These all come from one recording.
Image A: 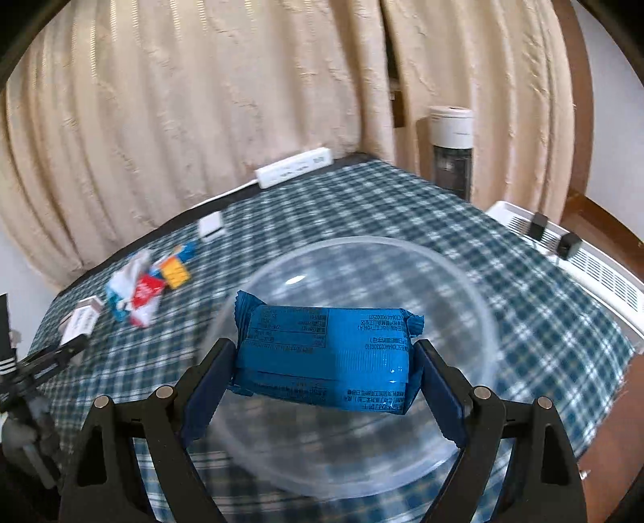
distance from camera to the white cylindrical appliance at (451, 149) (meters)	0.499
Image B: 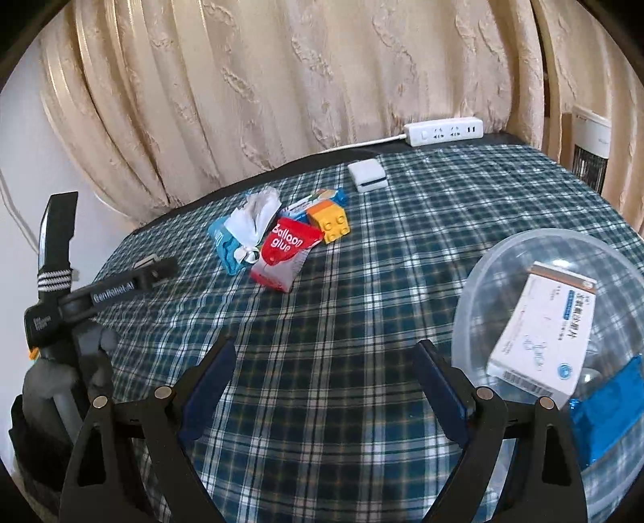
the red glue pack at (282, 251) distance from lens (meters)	0.249
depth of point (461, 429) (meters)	0.057
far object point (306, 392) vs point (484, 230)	point (484, 230)
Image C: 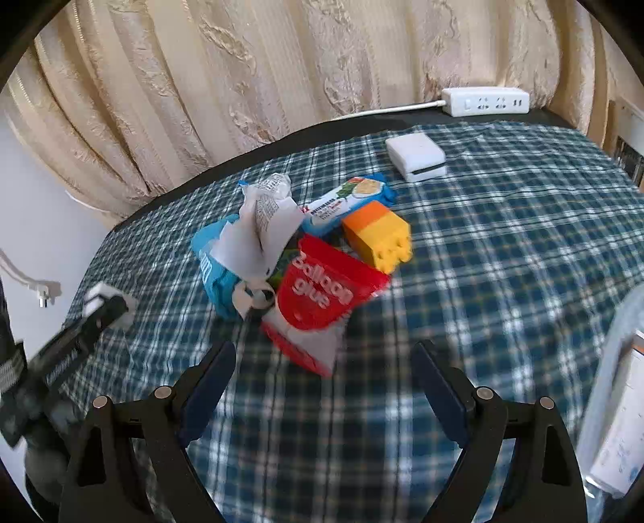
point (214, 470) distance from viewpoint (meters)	0.118
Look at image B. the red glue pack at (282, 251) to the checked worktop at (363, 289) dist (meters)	0.091
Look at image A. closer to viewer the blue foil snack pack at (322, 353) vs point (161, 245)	blue foil snack pack at (322, 353)
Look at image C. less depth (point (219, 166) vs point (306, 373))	point (306, 373)
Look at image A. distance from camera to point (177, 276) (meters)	0.321
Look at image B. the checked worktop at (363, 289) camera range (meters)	0.214
